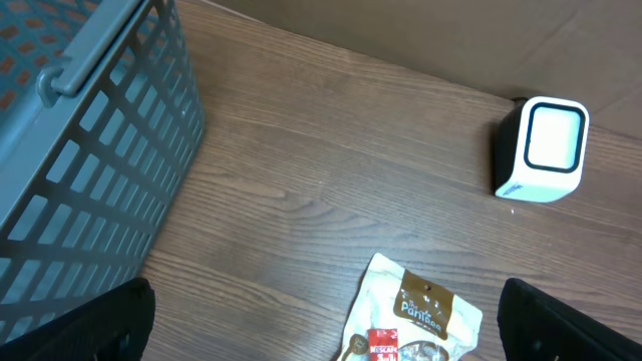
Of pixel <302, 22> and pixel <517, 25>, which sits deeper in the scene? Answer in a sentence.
That would be pixel <302, 22>.
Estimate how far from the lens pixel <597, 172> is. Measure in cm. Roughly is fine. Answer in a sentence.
I'd estimate 48 cm.
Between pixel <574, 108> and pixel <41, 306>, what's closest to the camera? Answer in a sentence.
Pixel <41, 306> is the nearer one.
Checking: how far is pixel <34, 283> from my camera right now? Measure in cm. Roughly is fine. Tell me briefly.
Roughly 20 cm from the viewpoint.
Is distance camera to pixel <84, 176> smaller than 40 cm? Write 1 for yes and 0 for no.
1
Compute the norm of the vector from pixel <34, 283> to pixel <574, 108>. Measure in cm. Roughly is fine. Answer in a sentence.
I get 56 cm.
